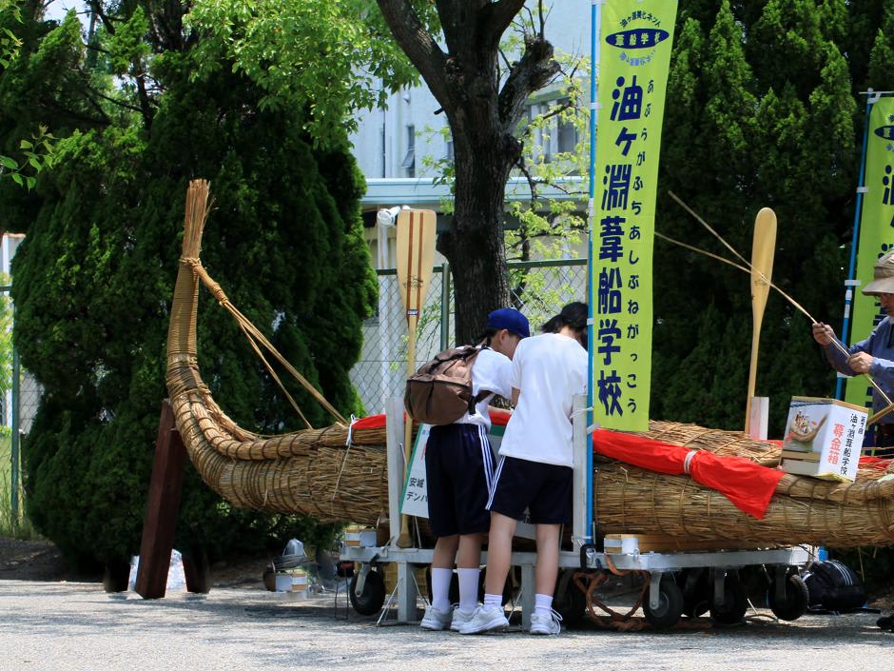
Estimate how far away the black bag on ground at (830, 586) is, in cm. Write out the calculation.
Edge pixels: (806, 586), (863, 586)
Physical size ≈ 28.7 cm
Apparent size = 863 - 806 = 57 px
Focal length ≈ 2970 px
Depth = focal length * physical size / apparent size = 2970 * 28.7 / 57 = 1495.4 cm
